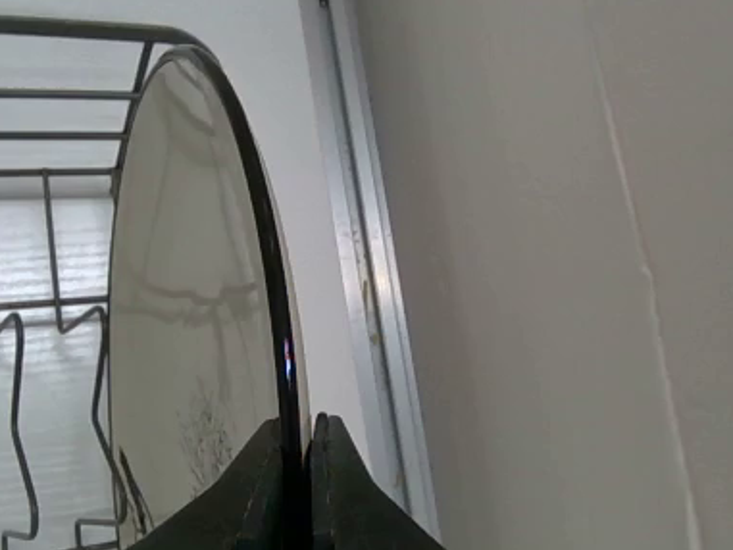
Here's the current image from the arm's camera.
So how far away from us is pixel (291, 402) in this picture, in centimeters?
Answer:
around 12.7 centimeters
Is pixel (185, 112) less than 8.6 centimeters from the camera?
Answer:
no
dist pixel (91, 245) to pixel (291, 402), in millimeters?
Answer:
around 266 millimeters
